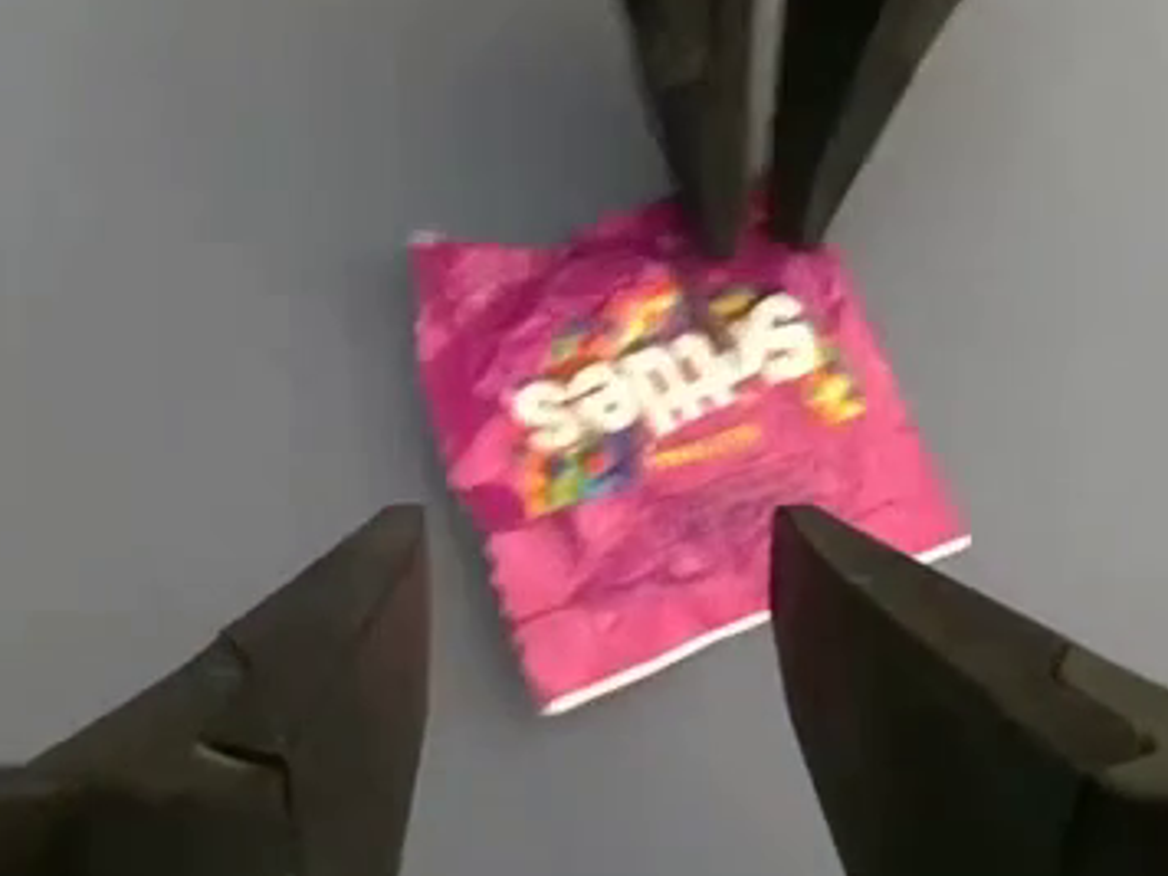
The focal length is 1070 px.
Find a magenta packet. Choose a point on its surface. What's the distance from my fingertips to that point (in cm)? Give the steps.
Where the fingertips would meet: pixel (611, 546), depth ≈ 10.9 cm
Magenta packet: pixel (664, 395), depth ≈ 16.7 cm
Forward = object depth - fingertip depth = 16.7 - 10.9 = 5.8 cm
Right of the fingertips ≈ 1.4 cm
Down from the fingertips ≈ -1.4 cm
Distance = sqrt(forward^2 + right^2 + down^2) = sqrt(5.8^2 + 1.4^2 + (-1.4)^2) = 6.1 cm
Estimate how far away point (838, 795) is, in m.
0.088
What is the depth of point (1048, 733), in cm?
6.3
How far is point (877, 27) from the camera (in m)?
0.156
